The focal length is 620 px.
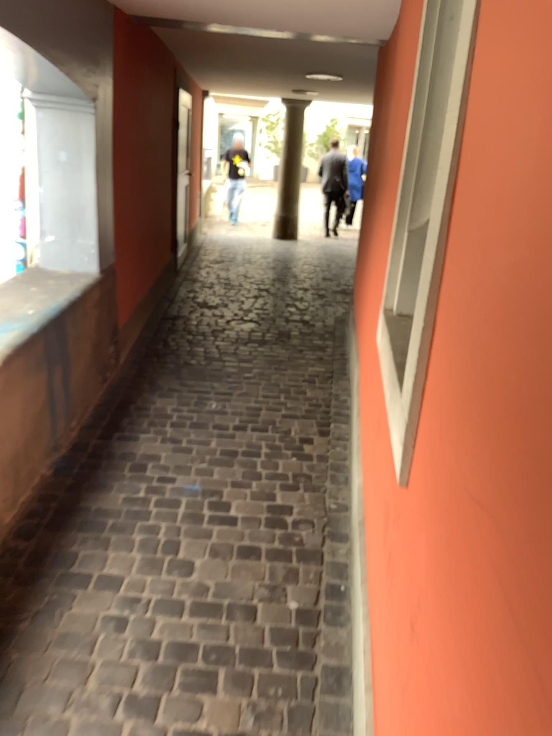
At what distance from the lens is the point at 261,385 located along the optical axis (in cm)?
370

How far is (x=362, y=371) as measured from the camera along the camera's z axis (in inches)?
95.0

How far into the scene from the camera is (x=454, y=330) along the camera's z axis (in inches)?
33.5

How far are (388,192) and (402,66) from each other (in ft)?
1.73

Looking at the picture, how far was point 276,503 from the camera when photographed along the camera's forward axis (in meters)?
2.48

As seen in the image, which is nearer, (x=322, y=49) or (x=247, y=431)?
(x=247, y=431)

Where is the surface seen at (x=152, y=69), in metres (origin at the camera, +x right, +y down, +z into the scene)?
(-0.89, -2.11, 4.47)

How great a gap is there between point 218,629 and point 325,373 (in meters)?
2.36

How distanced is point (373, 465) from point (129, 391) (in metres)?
1.98

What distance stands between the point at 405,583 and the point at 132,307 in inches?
140

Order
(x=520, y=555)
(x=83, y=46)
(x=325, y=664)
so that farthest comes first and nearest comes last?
(x=83, y=46) → (x=325, y=664) → (x=520, y=555)

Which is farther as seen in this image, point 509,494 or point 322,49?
point 322,49

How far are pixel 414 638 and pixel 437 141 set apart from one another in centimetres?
109

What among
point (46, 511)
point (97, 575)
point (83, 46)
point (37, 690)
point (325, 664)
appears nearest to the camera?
point (37, 690)

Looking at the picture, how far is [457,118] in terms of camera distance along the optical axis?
96cm

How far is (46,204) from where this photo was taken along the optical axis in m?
3.16

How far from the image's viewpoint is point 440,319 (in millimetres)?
979

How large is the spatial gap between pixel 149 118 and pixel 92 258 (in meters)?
1.75

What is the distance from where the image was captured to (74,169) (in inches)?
125

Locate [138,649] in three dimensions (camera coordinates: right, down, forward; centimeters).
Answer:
(-38, 80, 170)

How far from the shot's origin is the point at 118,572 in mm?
2000

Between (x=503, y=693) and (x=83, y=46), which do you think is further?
(x=83, y=46)

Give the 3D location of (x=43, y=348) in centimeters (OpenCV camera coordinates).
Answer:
(-90, -5, 240)
